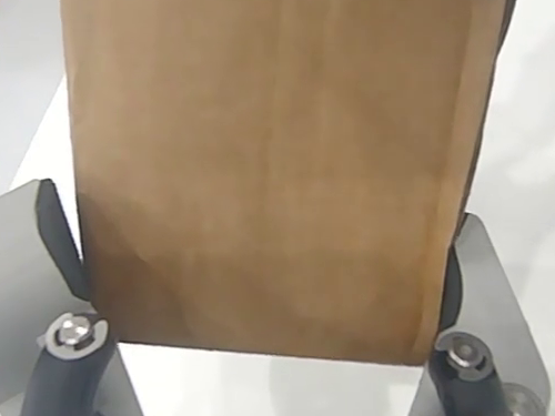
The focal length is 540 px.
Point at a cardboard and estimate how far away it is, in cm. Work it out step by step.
Location: (275, 114)
Edge pixels: (69, 89), (482, 124)
Apparent size = sqrt((482 - 69)**2 + (124 - 89)**2) = 414 px
Actual size ~ 8.0 cm
Depth = focal length * actual size / apparent size = 540 * 8.0 / 414 = 10.4 cm
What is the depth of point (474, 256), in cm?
10.7
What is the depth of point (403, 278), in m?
0.108
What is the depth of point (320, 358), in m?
0.116
